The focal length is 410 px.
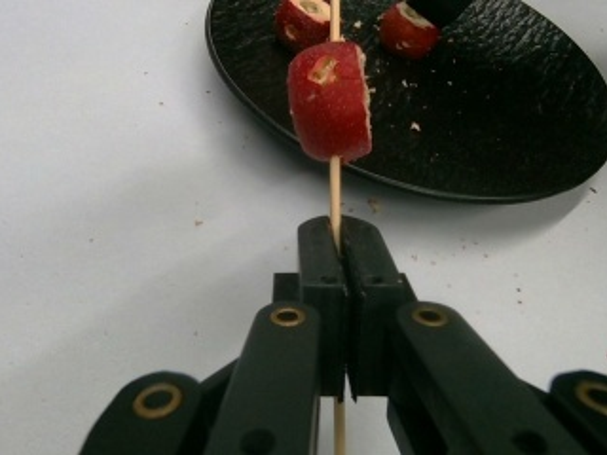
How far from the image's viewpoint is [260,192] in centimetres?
16.7

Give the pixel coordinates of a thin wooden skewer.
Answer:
(334, 194)

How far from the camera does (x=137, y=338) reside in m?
0.126

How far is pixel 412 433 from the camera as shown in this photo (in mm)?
68

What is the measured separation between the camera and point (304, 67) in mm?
86

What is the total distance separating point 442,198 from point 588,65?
0.495ft

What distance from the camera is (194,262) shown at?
145 mm

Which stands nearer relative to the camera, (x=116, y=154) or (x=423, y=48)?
(x=116, y=154)

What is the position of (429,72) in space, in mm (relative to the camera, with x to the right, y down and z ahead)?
(67, -83, 222)

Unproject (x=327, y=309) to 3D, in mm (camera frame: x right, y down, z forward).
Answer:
(4, 15, 77)

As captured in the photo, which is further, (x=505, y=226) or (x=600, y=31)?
(x=600, y=31)

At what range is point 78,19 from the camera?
0.700 feet

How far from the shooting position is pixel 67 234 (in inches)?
5.60

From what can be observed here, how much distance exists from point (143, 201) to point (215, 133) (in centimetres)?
4.7

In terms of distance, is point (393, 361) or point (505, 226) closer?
point (393, 361)

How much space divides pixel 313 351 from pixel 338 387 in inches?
0.83

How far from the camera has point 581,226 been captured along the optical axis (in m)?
0.187

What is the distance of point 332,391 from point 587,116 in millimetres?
202

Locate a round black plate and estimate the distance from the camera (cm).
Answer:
[516, 105], 21.4 cm
